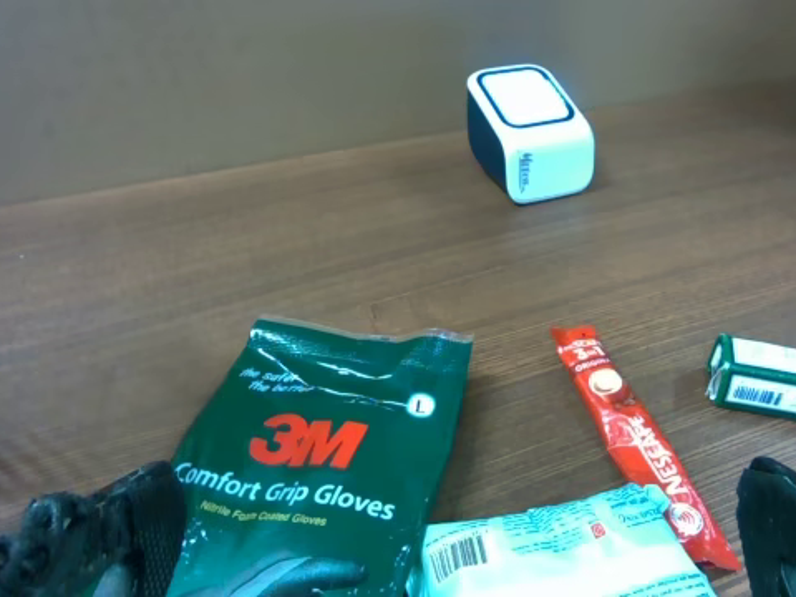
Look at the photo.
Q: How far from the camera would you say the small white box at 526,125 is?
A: 466 millimeters
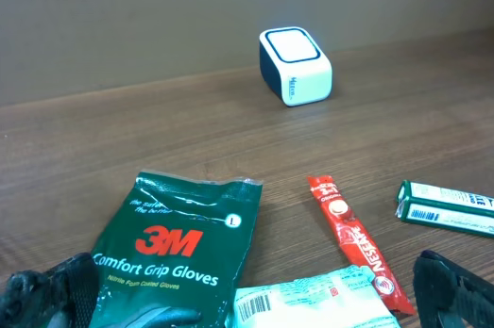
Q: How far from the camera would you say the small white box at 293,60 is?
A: 467 millimeters
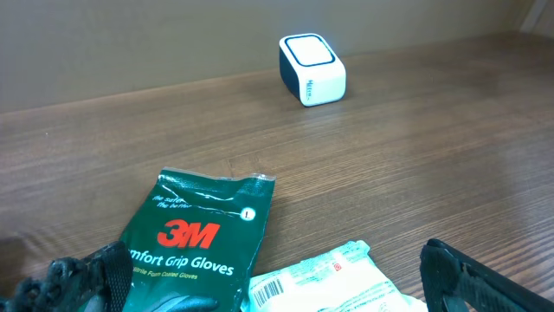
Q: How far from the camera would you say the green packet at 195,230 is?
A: 265 millimeters
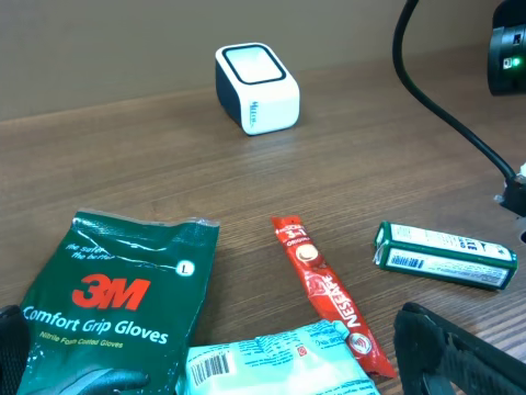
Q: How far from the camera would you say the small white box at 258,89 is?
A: 461 millimeters
